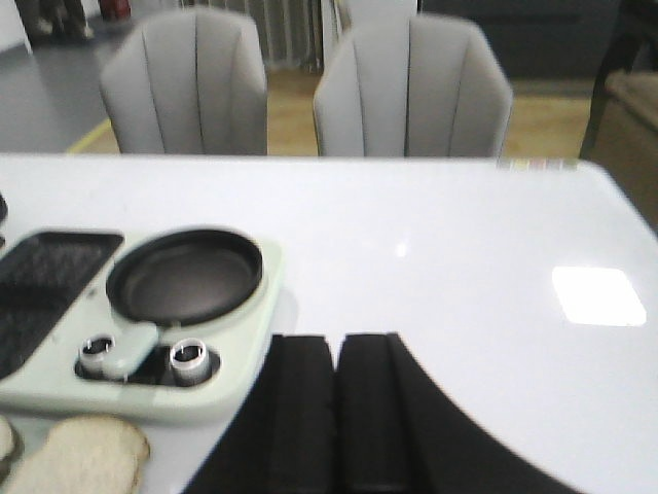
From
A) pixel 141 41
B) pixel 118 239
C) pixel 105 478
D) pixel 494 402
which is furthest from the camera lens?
pixel 141 41

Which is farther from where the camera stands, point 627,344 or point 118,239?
point 118,239

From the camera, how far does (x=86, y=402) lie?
446 millimetres

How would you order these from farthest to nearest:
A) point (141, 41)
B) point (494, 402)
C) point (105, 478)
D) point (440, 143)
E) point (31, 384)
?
point (141, 41), point (440, 143), point (494, 402), point (31, 384), point (105, 478)

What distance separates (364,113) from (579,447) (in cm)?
104.9

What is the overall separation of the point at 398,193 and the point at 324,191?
4.83 inches

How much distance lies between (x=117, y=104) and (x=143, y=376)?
1.221 m

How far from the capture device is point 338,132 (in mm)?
1332

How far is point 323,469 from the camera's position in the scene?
0.241 feet

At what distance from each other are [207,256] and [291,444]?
55.6 centimetres

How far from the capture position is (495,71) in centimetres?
121.1

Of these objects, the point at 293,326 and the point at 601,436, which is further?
the point at 293,326

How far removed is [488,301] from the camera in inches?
24.23

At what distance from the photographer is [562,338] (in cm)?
56.4

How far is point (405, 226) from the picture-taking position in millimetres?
749

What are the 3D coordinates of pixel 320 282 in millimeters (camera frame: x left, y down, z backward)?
(7, 61, -651)

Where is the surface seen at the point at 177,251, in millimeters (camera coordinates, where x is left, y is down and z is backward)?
(181, 20, -619)

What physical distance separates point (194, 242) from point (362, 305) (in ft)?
0.724

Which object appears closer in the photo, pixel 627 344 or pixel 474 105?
pixel 627 344

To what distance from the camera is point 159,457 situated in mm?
458

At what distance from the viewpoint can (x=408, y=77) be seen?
1.344 metres

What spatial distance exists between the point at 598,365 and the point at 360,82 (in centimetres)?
98.2

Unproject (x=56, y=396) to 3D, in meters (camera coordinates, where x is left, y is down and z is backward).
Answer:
(0.237, 0.142, -0.448)
